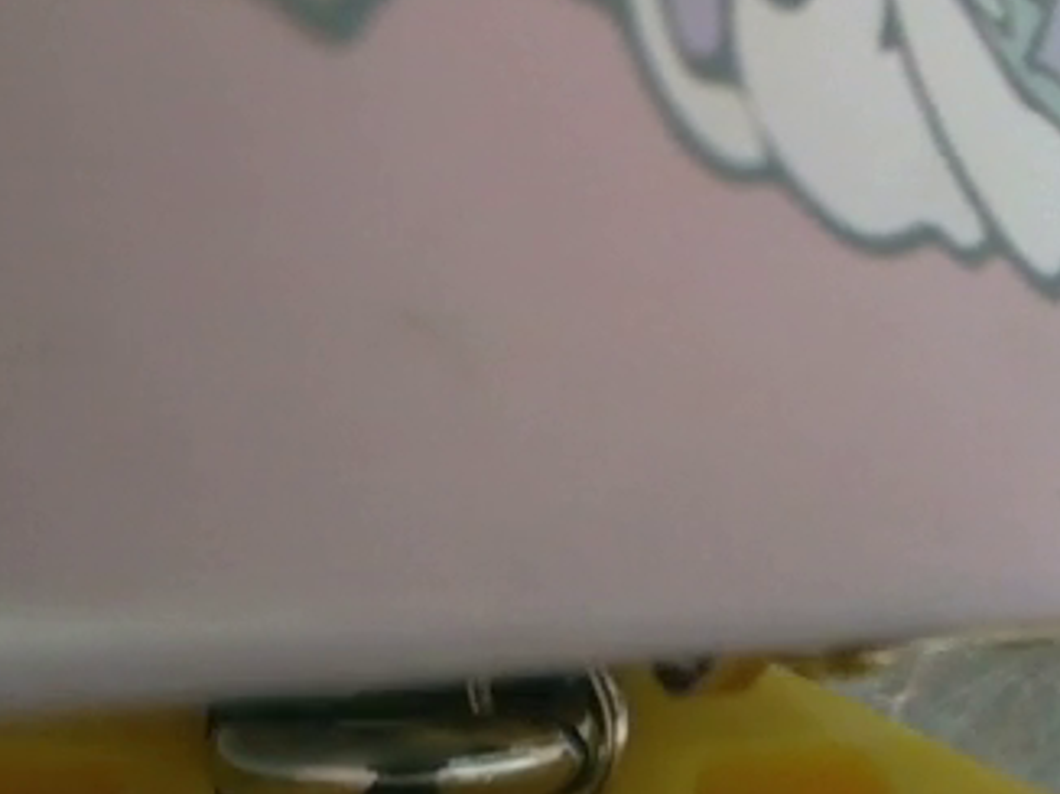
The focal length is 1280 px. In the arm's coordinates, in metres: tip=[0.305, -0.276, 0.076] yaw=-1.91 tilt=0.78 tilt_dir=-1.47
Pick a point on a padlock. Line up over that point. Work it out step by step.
Padlock: at (414, 746)
Going straight down, the gripper lands at: (19, 464)
Offset right in the picture: about -0.016 m, ignoring height (the point only appears right of the landing spot because of the viewpoint)
Offset up in the picture: about 0.009 m, ignoring height (the point only appears below the landing spot because of the viewpoint)
Picture right, in the arm's axes = (cos(yaw), sin(yaw)) = (cos(-1.91), sin(-1.91)) = (-0.333, -0.943)
Picture up, in the arm's axes = (-sin(yaw), cos(yaw)) = (0.943, -0.333)
Move = offset right * picture right + offset up * picture up = -0.016 * (-0.333, -0.943) + 0.009 * (0.943, -0.333) = (0.014, 0.012) m
Target = tip + move = (0.305, -0.276) + (0.014, 0.012) = (0.319, -0.264) m
Distance to move = sqrt(0.014^2 + 0.012^2) = 0.018 m
Lined up before moving (within 0.02 m)? 0.018 < 0.02, so yes
